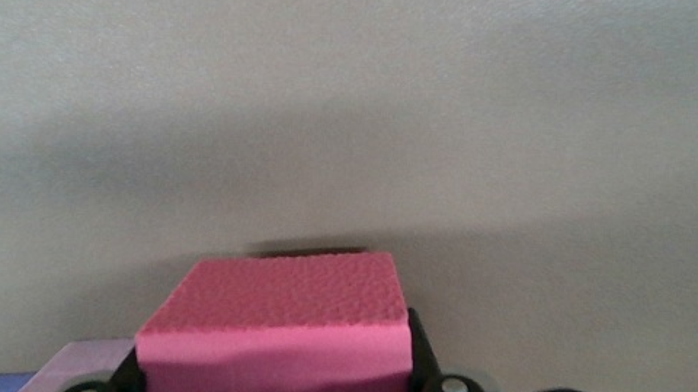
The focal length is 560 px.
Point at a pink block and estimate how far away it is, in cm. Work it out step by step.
Location: (274, 359)
Opposite edges: (140, 362), (410, 362)
Apparent size = 410 − 140 = 270 px
Physical size ≈ 5.9 cm
Distance from the camera = focal length × physical size ÷ apparent size = 560 × 5.9 ÷ 270 = 12.2 cm
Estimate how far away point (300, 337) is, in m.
0.121
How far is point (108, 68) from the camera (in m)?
0.190
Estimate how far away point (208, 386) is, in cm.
12.2
